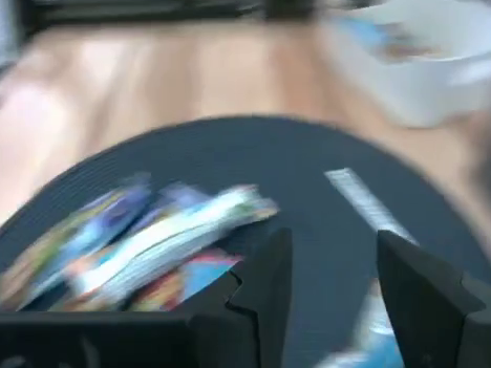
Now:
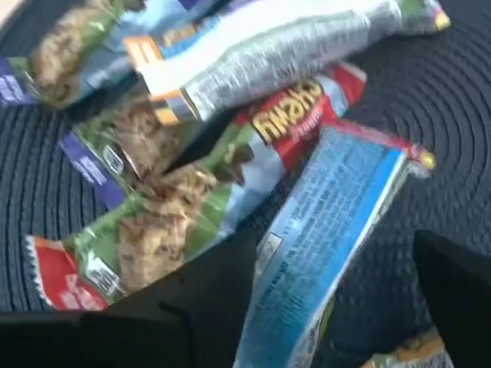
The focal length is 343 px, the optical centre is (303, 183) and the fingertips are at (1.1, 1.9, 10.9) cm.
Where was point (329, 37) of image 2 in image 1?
[193, 239]
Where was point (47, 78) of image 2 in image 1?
[9, 293]
